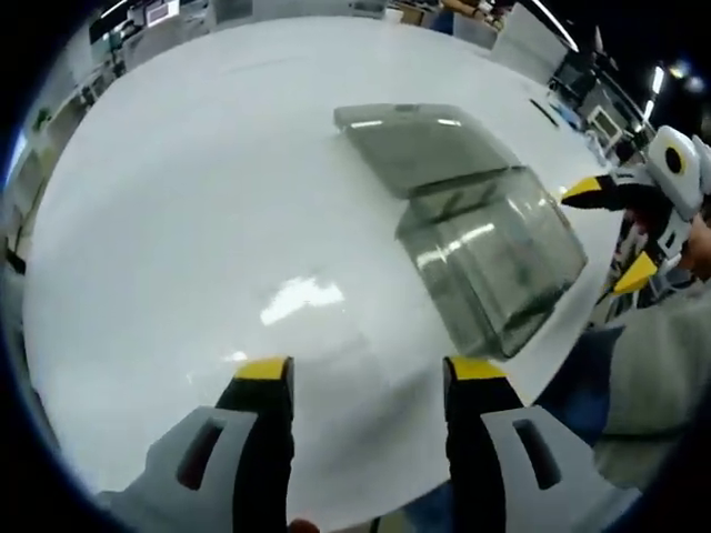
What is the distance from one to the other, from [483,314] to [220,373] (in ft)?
0.531

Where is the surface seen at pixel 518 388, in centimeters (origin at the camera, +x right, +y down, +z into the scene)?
(12.8, 10.8, 14.5)

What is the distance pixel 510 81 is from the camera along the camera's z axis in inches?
20.64

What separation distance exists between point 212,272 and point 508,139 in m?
0.418

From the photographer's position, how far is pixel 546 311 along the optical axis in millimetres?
134

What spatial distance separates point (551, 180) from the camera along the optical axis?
27.9 cm

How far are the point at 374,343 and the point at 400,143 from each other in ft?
0.582

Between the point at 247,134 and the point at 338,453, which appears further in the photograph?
the point at 247,134

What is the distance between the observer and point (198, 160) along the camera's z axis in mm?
174

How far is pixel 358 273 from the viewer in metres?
0.161

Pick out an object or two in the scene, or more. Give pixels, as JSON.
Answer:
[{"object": "clear box", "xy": [489, 261]}]

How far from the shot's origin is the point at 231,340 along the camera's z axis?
127mm

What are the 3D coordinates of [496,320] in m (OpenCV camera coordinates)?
(0.105, 0.049, 0.165)

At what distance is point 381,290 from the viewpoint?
0.521 feet

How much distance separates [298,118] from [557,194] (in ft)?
1.233

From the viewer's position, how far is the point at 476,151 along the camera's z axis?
229 millimetres

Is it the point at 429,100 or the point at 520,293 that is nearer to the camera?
the point at 520,293

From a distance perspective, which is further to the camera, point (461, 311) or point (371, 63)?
point (371, 63)
